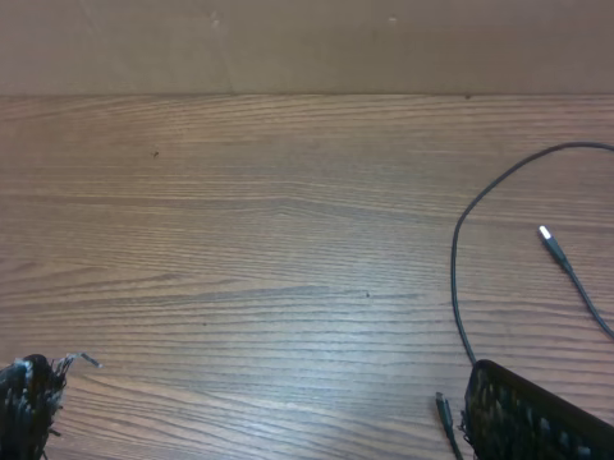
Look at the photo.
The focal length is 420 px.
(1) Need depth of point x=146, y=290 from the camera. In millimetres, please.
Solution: Maybe 460 mm.
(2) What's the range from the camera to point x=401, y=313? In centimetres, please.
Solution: About 43.5 cm from the camera.
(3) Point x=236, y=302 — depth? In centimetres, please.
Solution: 45.0 cm or so.
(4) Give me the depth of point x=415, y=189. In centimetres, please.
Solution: 48.6 cm from the camera.
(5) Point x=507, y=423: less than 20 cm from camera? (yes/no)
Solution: Yes
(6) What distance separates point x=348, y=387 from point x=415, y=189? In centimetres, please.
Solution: Around 22.9 cm.
